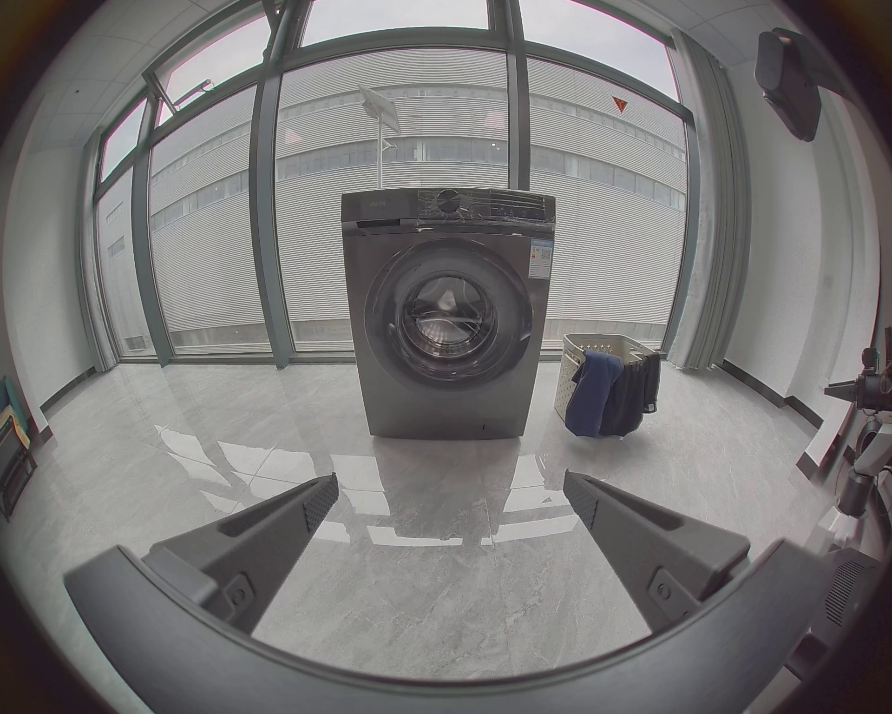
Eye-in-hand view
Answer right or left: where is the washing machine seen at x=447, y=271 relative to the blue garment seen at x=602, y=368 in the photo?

left

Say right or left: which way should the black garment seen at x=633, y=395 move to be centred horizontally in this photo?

left

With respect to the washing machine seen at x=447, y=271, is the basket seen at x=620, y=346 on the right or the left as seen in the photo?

right

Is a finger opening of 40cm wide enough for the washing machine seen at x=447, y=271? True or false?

false

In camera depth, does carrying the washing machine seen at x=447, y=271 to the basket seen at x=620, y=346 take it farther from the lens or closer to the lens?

farther

